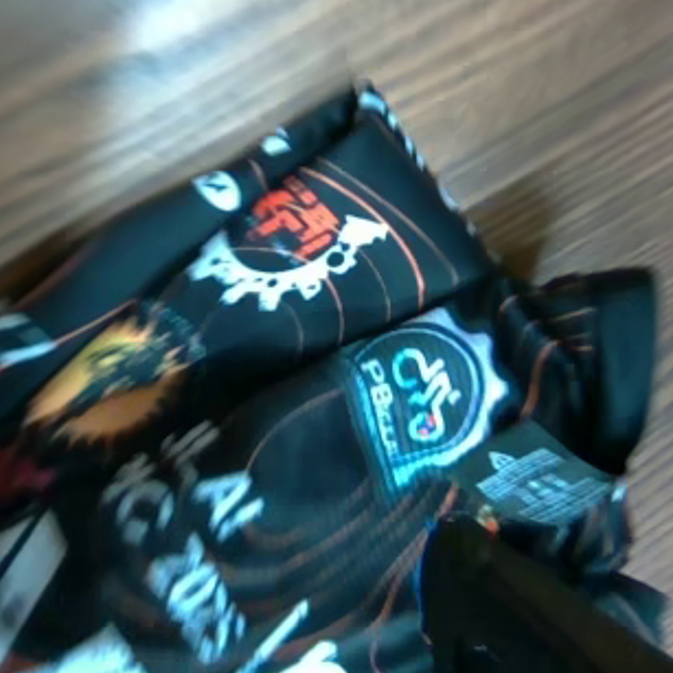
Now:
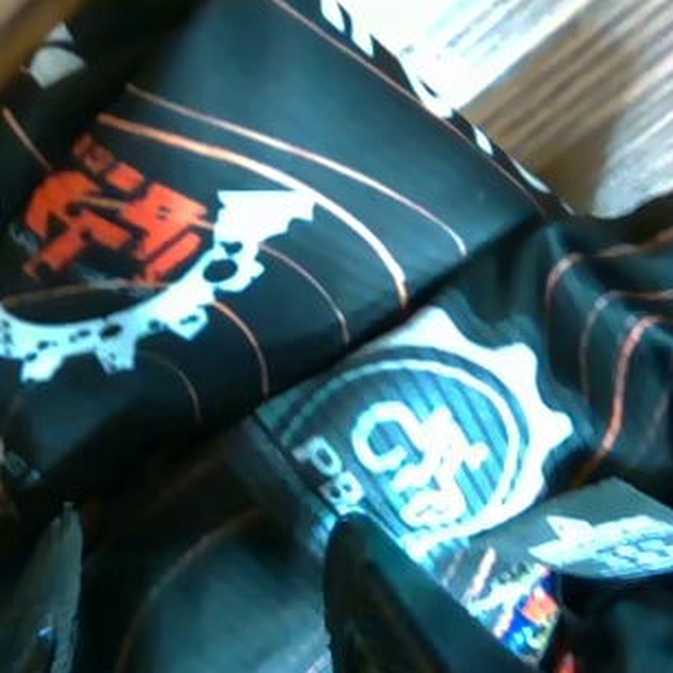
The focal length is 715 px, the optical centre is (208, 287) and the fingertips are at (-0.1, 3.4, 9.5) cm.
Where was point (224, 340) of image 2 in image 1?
[324, 304]
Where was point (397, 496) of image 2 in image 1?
[409, 409]
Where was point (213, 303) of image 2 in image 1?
[325, 279]
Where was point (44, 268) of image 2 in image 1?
[257, 234]
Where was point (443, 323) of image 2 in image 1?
[444, 316]
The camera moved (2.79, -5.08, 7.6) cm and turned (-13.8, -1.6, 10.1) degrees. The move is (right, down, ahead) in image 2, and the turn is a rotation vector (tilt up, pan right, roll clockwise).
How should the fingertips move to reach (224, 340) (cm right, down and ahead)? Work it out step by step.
Match in image 1: (324, 304)
Lens distortion: small
With the camera's turn undone = (324, 304) rotated by (13.8, 1.6, -10.1) degrees = (334, 106)
Disparity in y = 106 − 340 = -234 px
Pixels from centre = 106 − 287 = -181 px
Depth = (focal length × move down − pixels from centre × move ahead) ÷ disparity = (715 × (-5.08) − (-181) × 7.6) ÷ (-234) = (-3632.2 − (-1375.6)) ÷ (-234) = -2256.6 ÷ (-234) = 9.6 cm
Right of the camera = (x − centre x) × depth ÷ focal length = (224 − 208) × 9.6 ÷ 715 = 0.2 cm
Down from the camera = (y − centre y) × depth ÷ focal length = (340 − 287) × 9.6 ÷ 715 = 0.7 cm
Offset = (right, down, depth) − fingertips = (0.2, 0.7, 9.6) − (-0.1, 3.4, 9.5) = (0.3, -2.7, 0.1) cm
Between the fingers? no
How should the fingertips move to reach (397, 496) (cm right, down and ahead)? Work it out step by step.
Match in image 1: (409, 409)
Lens distortion: small
With the camera's turn undone = (409, 409) rotated by (13.8, 1.6, -10.1) degrees = (433, 198)
Disparity in y = 198 − 496 = -298 px
Pixels from centre = 198 − 287 = -89 px
Depth = (focal length × move down − pixels from centre × move ahead) ÷ disparity = (715 × (-5.08) − (-89) × 7.6) ÷ (-298) = (-3632.2 − (-676.4)) ÷ (-298) = -2955.8 ÷ (-298) = 9.9 cm
Right of the camera = (x − centre x) × depth ÷ focal length = (397 − 208) × 9.9 ÷ 715 = 2.6 cm
Down from the camera = (y − centre y) × depth ÷ focal length = (496 − 287) × 9.9 ÷ 715 = 2.9 cm
Offset = (right, down, depth) − fingertips = (2.6, 2.9, 9.9) − (-0.1, 3.4, 9.5) = (2.7, -0.5, 0.4) cm
Between the fingers? maybe
